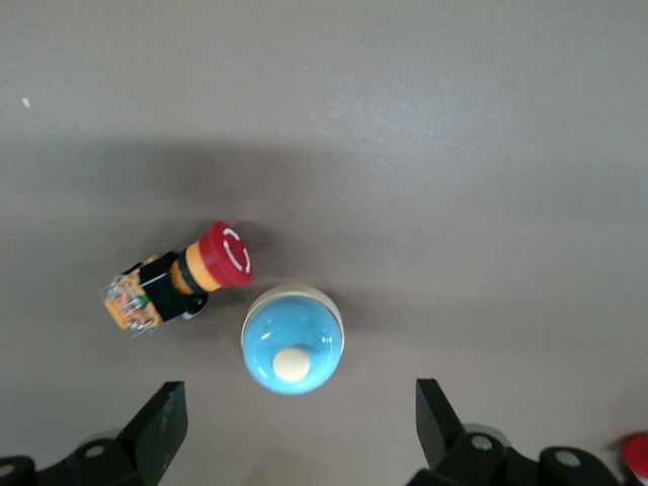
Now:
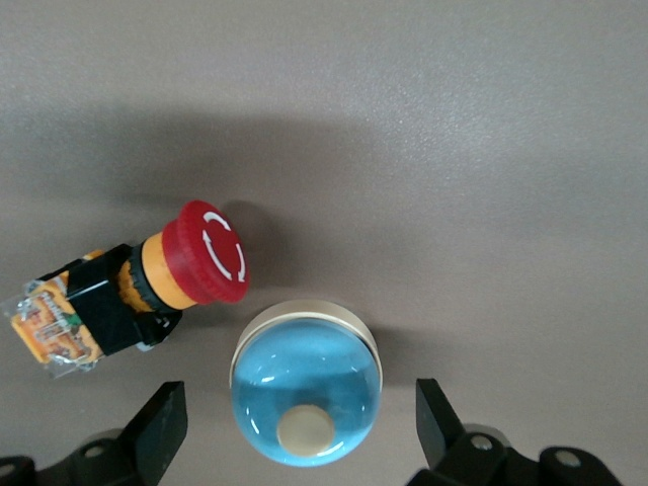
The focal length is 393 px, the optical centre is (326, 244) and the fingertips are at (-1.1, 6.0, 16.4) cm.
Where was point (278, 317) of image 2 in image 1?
[273, 295]
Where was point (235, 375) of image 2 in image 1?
[245, 334]
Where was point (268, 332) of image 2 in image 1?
[267, 305]
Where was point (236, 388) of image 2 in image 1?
[246, 342]
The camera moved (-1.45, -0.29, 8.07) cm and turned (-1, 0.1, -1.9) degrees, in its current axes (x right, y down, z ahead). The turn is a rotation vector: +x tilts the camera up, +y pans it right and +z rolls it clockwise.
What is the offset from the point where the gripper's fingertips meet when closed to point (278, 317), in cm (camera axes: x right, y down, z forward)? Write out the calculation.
Same point in image 1: (273, 295)
Lens distortion: small
Corrected for the turn = (273, 295) rotated by (1, -0.1, 1.9) degrees = (271, 286)
Disparity in y = 286 - 317 = -31 px
Pixels from centre = 286 - 244 = 42 px
Depth = (focal length * move down - pixels from centre * move ahead) / disparity = (393 * (-0.29) - 42 * 8.07) / (-31) = (-113.97 - 338.94) / (-31) = -452.91 / (-31) = 14.6 cm
Right of the camera = (x - centre x) * depth / focal length = (278 - 326) * 14.6 / 393 = -1.8 cm
Down from the camera = (y - centre y) * depth / focal length = (317 - 244) * 14.6 / 393 = 2.7 cm
From the fingertips = (right, down, depth) - fingertips = (-1.8, 2.7, 14.6) - (-1.1, 6.0, 16.4) = (-0.7, -3.3, -1.8) cm
Between the fingers? no
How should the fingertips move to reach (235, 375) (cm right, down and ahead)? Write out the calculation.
Same point in image 1: (245, 334)
Lens distortion: small
Corrected for the turn = (245, 334) rotated by (1, -0.1, 1.9) degrees = (242, 324)
Disparity in y = 324 - 375 = -51 px
Pixels from centre = 324 - 244 = 80 px
Depth = (focal length * move down - pixels from centre * move ahead) / disparity = (393 * (-0.29) - 80 * 8.07) / (-51) = (-113.97 - 645.6) / (-51) = -759.57 / (-51) = 14.9 cm
Right of the camera = (x - centre x) * depth / focal length = (235 - 326) * 14.9 / 393 = -3.5 cm
Down from the camera = (y - centre y) * depth / focal length = (375 - 244) * 14.9 / 393 = 5.0 cm
From the fingertips = (right, down, depth) - fingertips = (-3.5, 5.0, 14.9) - (-1.1, 6.0, 16.4) = (-2.4, -1.0, -1.5) cm
Between the fingers? maybe
